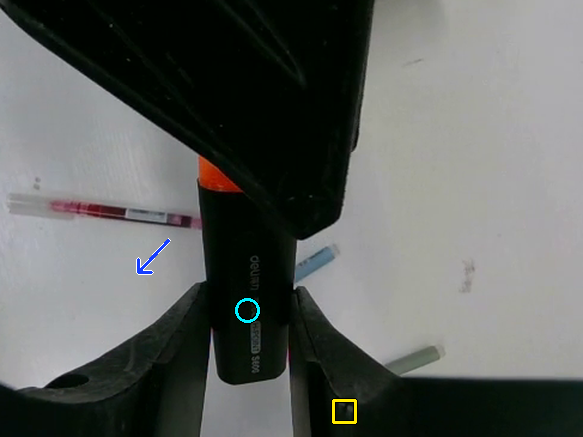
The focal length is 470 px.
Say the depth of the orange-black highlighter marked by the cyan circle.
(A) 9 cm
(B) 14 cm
B
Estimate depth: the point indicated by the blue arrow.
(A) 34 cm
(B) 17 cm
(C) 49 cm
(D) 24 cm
A
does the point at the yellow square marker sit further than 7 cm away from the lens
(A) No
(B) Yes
A
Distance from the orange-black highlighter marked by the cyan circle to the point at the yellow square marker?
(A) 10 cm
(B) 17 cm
A
